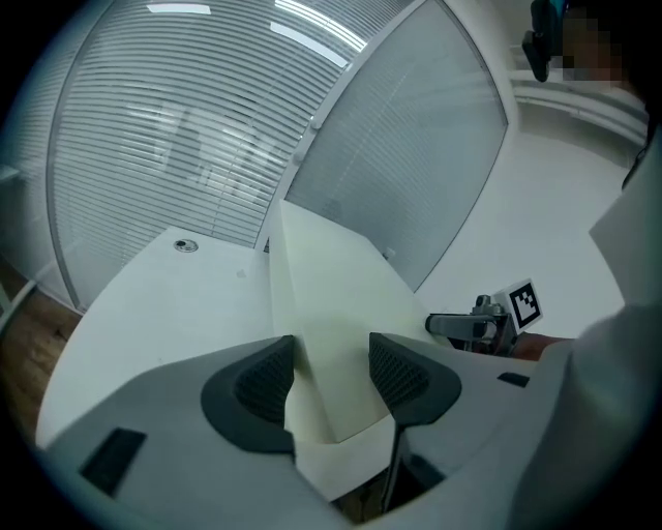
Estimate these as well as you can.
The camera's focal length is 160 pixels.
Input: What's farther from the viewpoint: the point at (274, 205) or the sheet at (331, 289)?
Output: the point at (274, 205)
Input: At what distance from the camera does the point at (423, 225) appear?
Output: 79.3 centimetres
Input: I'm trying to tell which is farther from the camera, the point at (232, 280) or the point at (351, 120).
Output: the point at (351, 120)
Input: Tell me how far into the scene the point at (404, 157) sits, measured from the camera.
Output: 54.4 centimetres
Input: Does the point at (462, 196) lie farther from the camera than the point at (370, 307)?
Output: yes
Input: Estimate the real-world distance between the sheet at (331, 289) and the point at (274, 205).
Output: 43.8 centimetres
